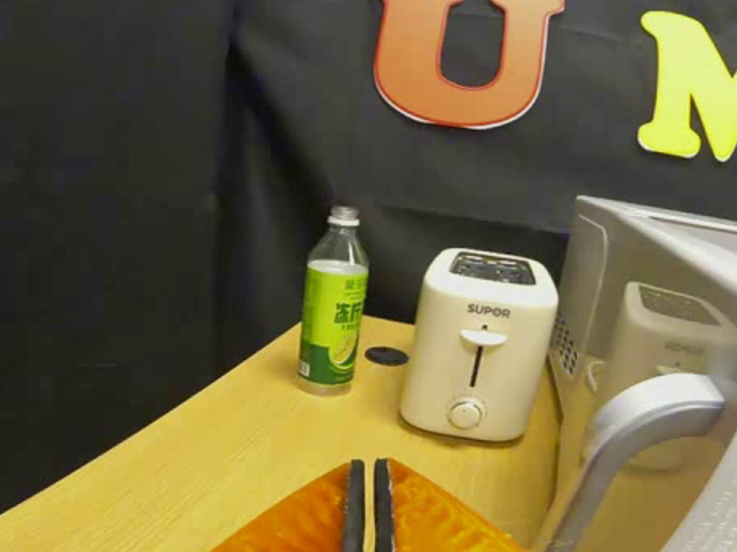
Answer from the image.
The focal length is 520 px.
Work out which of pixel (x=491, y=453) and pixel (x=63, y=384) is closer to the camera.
pixel (x=491, y=453)

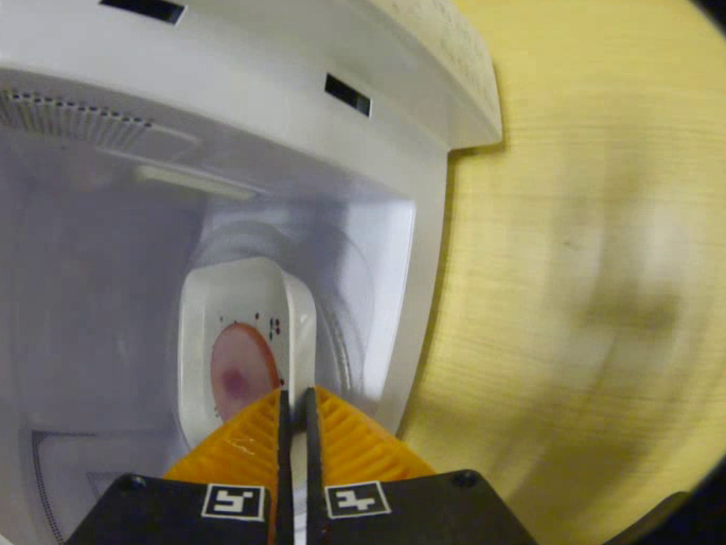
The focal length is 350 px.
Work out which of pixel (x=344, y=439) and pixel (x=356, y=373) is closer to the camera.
pixel (x=344, y=439)

